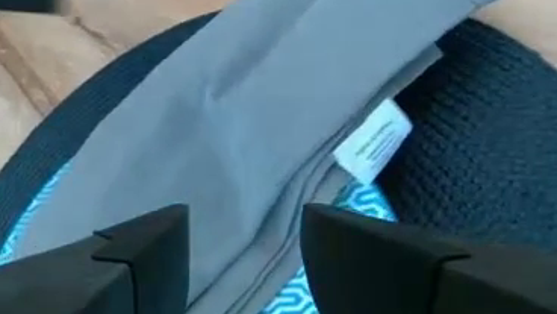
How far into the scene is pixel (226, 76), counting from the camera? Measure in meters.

0.224 meters.

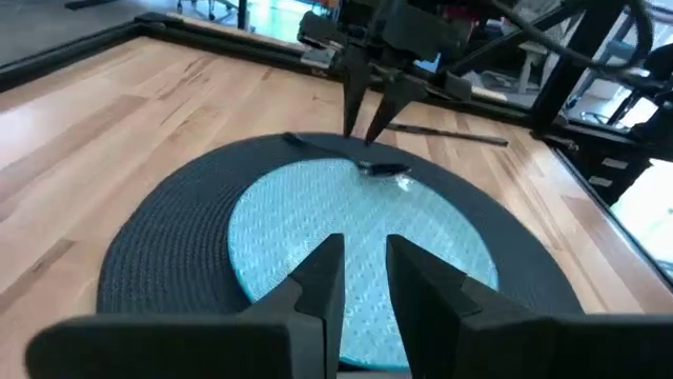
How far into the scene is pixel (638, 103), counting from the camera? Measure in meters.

2.469 meters.

